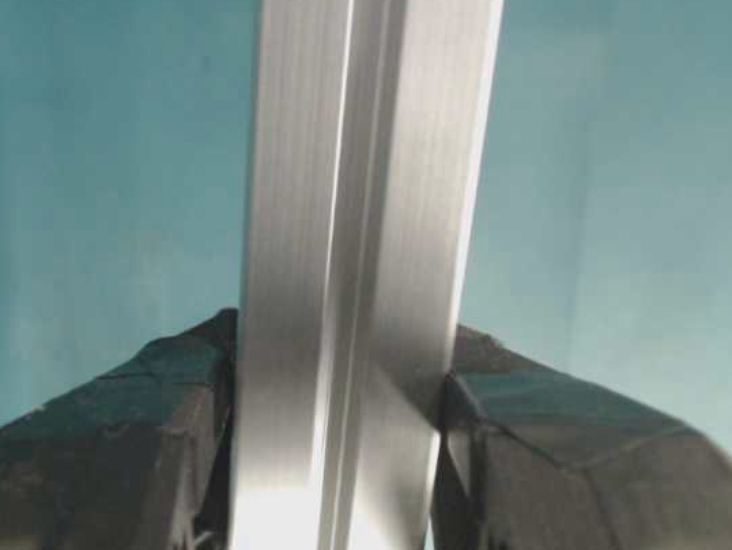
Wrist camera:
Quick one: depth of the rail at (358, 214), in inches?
~4.5 inches
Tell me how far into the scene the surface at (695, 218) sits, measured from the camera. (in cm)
~45.5 centimeters
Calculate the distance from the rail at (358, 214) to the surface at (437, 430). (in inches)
~1.3 inches
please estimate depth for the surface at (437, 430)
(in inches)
~4.8 inches
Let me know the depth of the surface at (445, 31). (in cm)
~10.8 centimeters
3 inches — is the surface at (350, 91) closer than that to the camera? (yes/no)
No
